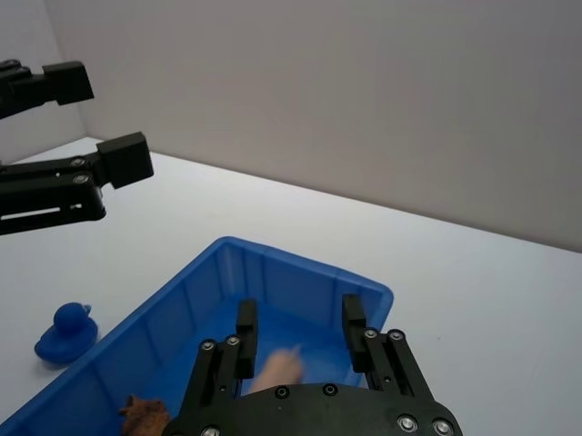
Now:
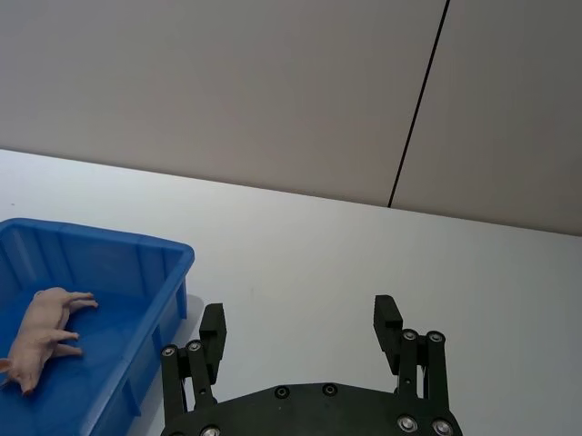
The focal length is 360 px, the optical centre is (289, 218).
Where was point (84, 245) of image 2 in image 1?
[283, 270]
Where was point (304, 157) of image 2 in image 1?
[499, 191]
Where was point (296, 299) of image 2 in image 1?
[494, 362]
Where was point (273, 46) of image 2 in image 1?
[482, 69]
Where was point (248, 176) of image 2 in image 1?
[427, 206]
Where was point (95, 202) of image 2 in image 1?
[278, 220]
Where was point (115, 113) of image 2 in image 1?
[301, 136]
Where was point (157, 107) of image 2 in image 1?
[342, 131]
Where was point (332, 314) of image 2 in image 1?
[546, 393]
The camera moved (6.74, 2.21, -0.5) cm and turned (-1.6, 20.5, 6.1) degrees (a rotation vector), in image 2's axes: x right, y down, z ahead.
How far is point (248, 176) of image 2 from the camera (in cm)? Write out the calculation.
Match in image 1: (427, 206)
Lens distortion: small
Corrected for the turn = (427, 206) rotated by (1.6, -20.5, -6.1) degrees = (290, 190)
Disparity in x = 290 − 248 = 42 px
Pixels from centre = 290 − 289 = 1 px
Depth = (focal length × move right − pixels from centre × move ahead) / disparity = (360 × 6.74 − 1 × (-0.5)) / 42 = (2426.4 − (-0.5)) / 42 = 2426.9 / 42 = 57.8 cm
